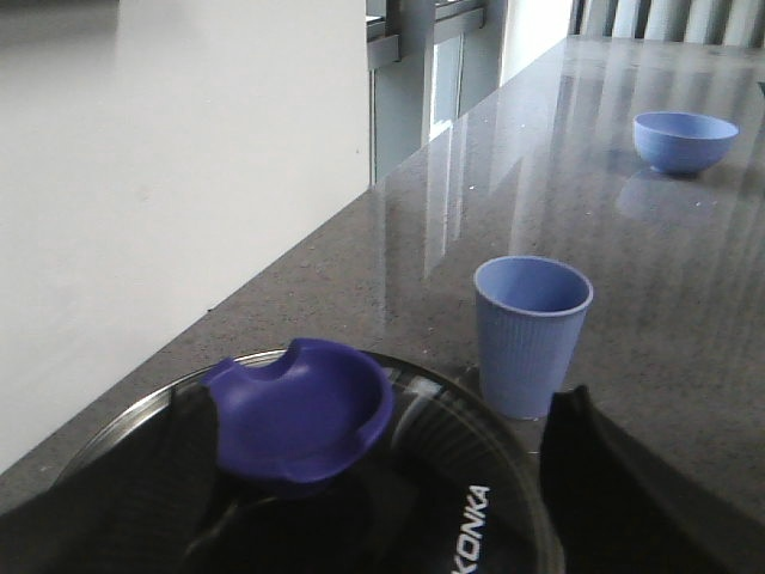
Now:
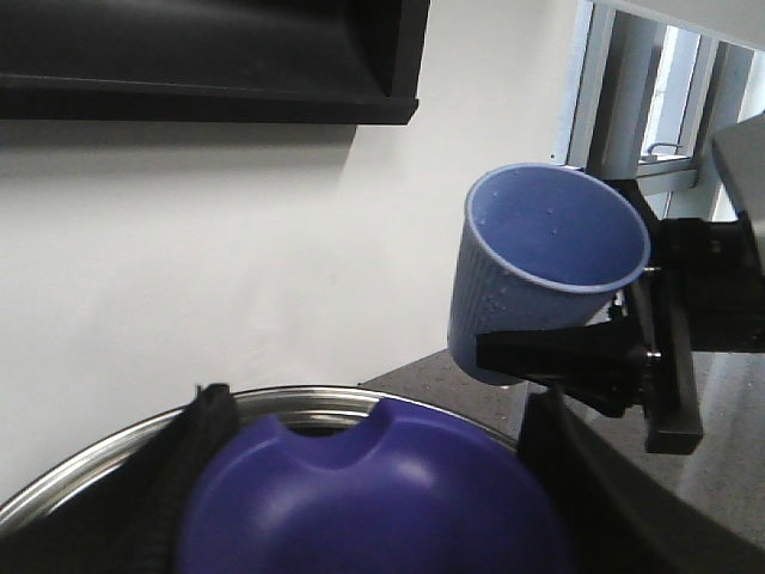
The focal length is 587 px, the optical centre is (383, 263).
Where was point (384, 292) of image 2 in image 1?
[214, 197]
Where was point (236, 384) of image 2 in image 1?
[46, 361]
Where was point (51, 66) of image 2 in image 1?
out of view
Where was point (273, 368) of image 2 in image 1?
[93, 326]
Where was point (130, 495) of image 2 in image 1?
on the gripper
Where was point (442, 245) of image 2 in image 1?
[270, 126]
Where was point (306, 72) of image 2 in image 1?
out of view
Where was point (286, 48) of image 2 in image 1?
out of view
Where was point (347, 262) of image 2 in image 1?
[157, 169]
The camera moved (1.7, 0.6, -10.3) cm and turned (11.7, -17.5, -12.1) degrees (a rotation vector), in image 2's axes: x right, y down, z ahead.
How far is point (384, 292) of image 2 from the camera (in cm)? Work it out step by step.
In image 1: (214, 197)
Lens distortion: small
Corrected for the turn = (214, 197) rotated by (-11.7, 17.5, 12.1) degrees = (402, 304)
Parallax in x = 402 - 384 = 18 px
Pixels from centre = 402 - 383 = 19 px
Depth = (focal length * move right - pixels from centre * move ahead) / parallax = (587 * 1.7 - 19 * (-10.3)) / 18 = (997.9 - (-195.7)) / 18 = 1193.6 / 18 = 66.3 cm
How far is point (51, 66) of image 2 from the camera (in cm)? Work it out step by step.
In image 1: out of view, so can't triangulate
Depth by eye ≈ 31.7 cm
